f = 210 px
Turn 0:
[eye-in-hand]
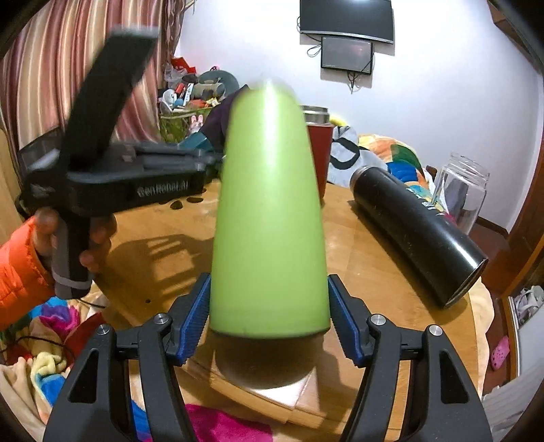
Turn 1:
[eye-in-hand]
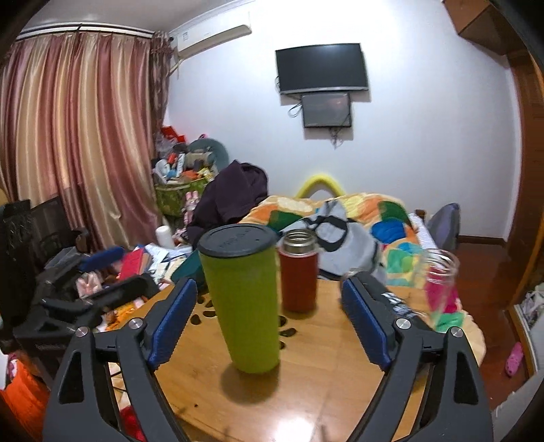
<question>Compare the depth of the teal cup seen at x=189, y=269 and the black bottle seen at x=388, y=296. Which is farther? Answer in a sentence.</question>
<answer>I think the teal cup.</answer>
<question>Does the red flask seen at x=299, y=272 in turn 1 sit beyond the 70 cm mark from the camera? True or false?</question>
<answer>false</answer>
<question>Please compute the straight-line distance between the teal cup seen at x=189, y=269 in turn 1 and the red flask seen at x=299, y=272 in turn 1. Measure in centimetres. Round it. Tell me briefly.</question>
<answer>Close to 21 cm.</answer>
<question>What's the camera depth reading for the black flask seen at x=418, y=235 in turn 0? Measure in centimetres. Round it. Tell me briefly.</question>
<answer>17 cm from the camera.</answer>
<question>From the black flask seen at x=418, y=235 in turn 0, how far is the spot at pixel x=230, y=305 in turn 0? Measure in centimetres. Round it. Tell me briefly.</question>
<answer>Best guess: 19 cm.</answer>
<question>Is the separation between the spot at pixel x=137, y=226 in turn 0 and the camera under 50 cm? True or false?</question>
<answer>true</answer>
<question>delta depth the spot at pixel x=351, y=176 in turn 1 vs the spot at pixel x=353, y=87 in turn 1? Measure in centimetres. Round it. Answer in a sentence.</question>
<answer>My estimate is 35 cm.</answer>
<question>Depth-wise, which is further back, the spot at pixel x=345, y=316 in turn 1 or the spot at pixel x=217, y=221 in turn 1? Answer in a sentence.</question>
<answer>The spot at pixel x=217, y=221 in turn 1 is deeper.</answer>
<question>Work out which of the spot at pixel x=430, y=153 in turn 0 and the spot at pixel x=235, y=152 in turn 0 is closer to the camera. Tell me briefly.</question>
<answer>Closer: the spot at pixel x=235, y=152 in turn 0</answer>
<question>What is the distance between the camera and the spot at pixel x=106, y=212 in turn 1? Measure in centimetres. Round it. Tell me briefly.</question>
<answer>About 145 cm.</answer>
